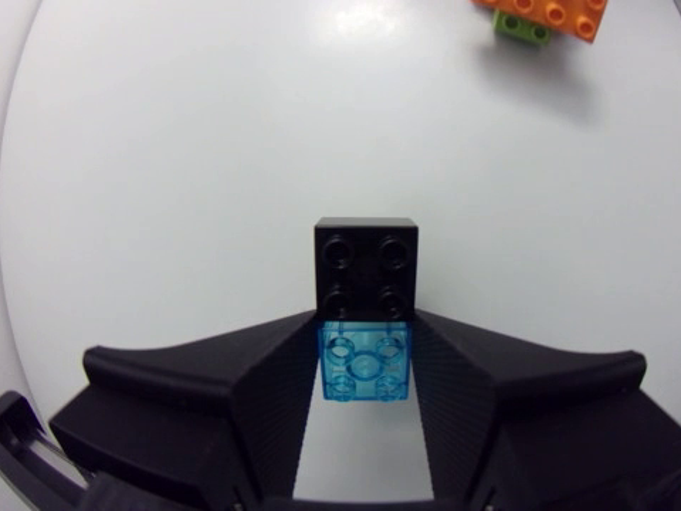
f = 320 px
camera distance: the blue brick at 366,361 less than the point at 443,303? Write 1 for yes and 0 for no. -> 1
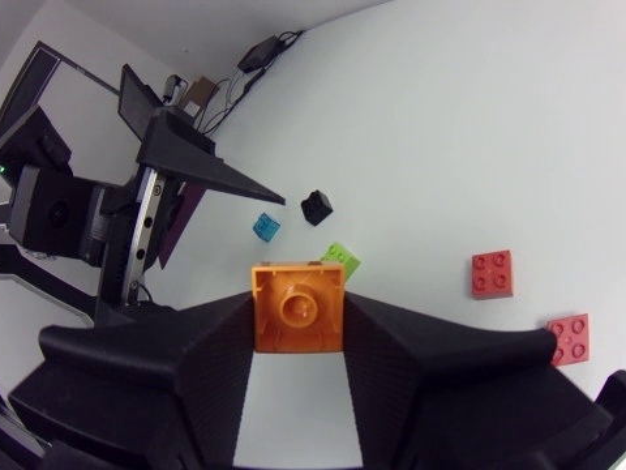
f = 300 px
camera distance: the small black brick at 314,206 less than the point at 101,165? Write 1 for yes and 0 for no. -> 1
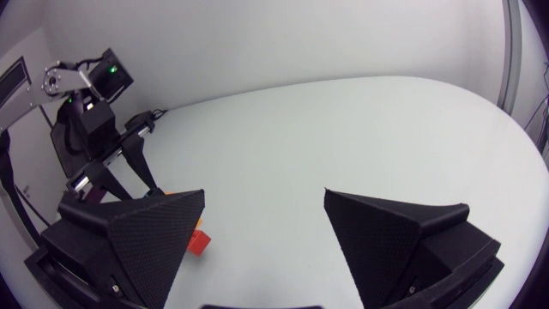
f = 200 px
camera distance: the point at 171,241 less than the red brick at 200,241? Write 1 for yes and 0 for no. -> 1
